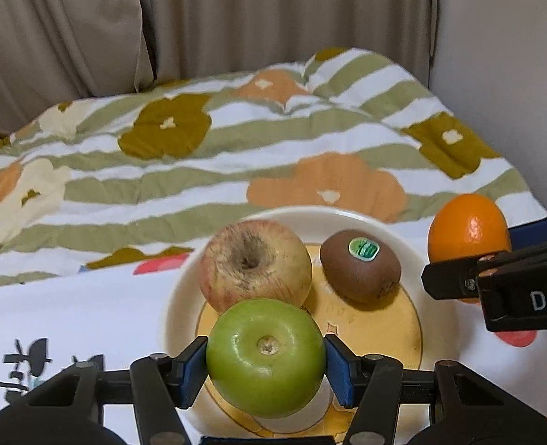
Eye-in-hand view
Operator: Guess how far pixel column 45, row 25 is from the lens.
Robot: About 827 millimetres.
Operator: Report the depth value at the plate @ column 438, row 315.
Robot: About 206 millimetres.
Operator: Is pixel column 23, row 121 nearer to the point the photo was taken from than pixel column 419, row 224?
Robot: No.
Operator: the depth at pixel column 85, row 298?
Robot: About 262 millimetres.
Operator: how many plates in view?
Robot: There is one plate.
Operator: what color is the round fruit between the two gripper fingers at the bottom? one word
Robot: Green
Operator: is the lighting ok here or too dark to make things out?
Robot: The lighting is fine, and the scene is bright enough to see clearly.
